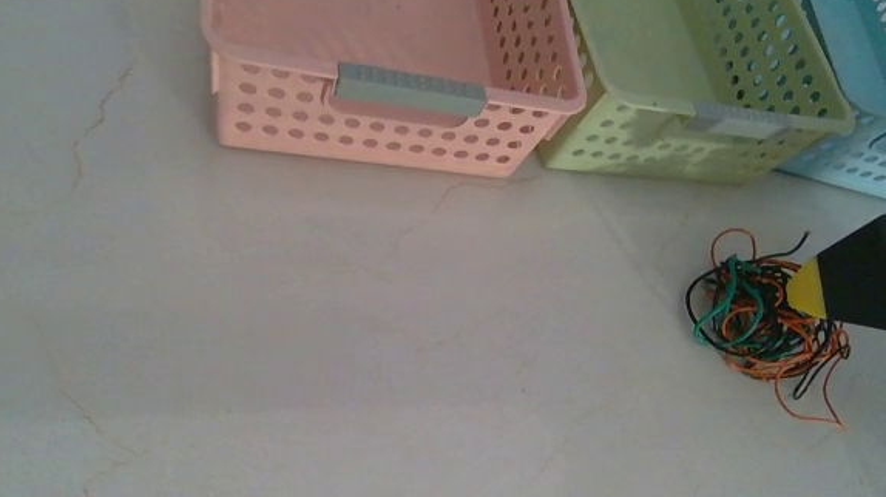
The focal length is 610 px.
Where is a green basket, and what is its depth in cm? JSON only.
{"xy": [709, 74], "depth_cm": 51.3}
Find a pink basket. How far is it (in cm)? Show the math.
Location: (304, 104)
Edges: (213, 71), (581, 71)
Size in the image = 581 - 213 = 368 px
True size ≈ 20.3 cm
Depth = focal length * true size / size in the image = 610 * 20.3 / 368 = 33.6 cm
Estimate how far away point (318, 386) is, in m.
0.319
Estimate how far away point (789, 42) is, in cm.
45.0
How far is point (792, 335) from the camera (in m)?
0.388
